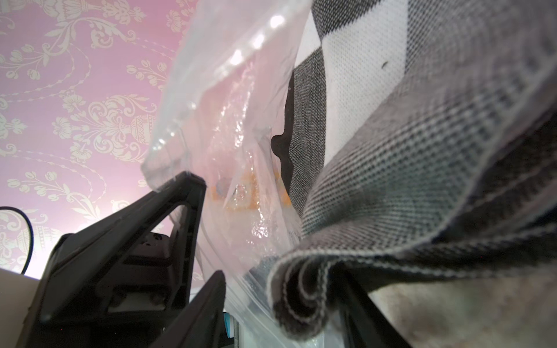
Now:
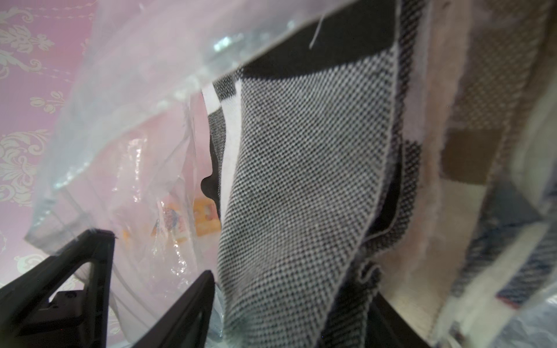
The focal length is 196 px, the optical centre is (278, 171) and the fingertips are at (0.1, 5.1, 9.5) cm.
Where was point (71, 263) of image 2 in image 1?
[169, 203]
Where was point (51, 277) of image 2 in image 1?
[152, 213]
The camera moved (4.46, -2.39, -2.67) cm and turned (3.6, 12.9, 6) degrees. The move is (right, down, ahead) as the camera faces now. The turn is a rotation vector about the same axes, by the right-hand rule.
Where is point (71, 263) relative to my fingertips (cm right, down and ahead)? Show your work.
In image 1: (169, 203)
Lens distortion: small
With the camera's turn undone = (169, 203) rotated by (-3.6, -12.9, -6) degrees = (105, 239)
Disparity in x = 105 - 71 = 34 px
Pixels from centre = 105 - 278 = -173 px
Depth = (focal length × move right - pixels from centre × move ahead) / disparity = (196 × 4.46 - (-173) × (-2.67)) / 34 = (874.16 - 461.91) / 34 = 412.25 / 34 = 12.1 cm
Right of the camera ≈ -12.8 cm
Down from the camera ≈ 5.4 cm
From the fingertips = (right, down, depth) - fingertips = (-12.8, 5.4, 12.1) - (0.1, 5.1, 9.5) = (-12.9, 0.3, 2.6) cm
Between the fingers? no
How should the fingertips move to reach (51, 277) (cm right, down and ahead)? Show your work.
In image 1: (152, 213)
Lens distortion: small
With the camera's turn undone = (152, 213) rotated by (-3.6, -12.9, -6) degrees = (81, 255)
Disparity in x = 81 - 51 = 30 px
Pixels from centre = 81 - 278 = -197 px
Depth = (focal length × move right - pixels from centre × move ahead) / disparity = (196 × 4.46 - (-197) × (-2.67)) / 30 = (874.16 - 525.99) / 30 = 348.17 / 30 = 11.6 cm
Right of the camera ≈ -13.5 cm
Down from the camera ≈ 5.9 cm
From the fingertips = (right, down, depth) - fingertips = (-13.5, 5.9, 11.6) - (0.1, 5.1, 9.5) = (-13.6, 0.8, 2.1) cm
Between the fingers? no
